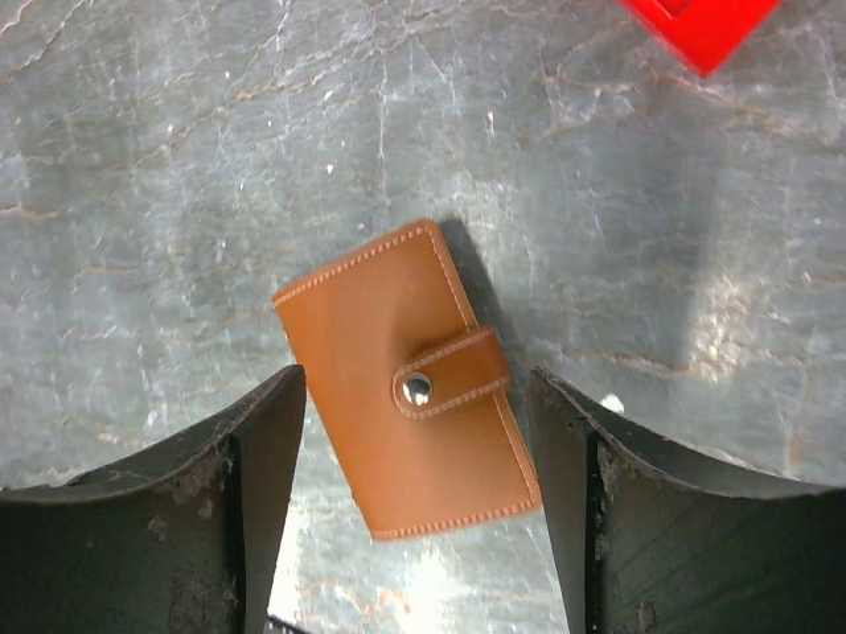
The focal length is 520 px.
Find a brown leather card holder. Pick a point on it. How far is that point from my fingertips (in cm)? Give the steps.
Where the fingertips would meet: at (413, 380), depth ≈ 14.9 cm
Brown leather card holder: at (406, 375), depth ≈ 17.7 cm
Forward = object depth - fingertip depth = 17.7 - 14.9 = 2.8 cm
Right of the fingertips ≈ -0.3 cm
Down from the fingertips ≈ 0.2 cm
Straight-line distance = √(forward² + right² + down²) = √(2.8² + (-0.3)² + 0.2²) = 2.8 cm
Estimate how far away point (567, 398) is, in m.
0.116
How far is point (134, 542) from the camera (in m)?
0.060
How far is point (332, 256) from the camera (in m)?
0.209
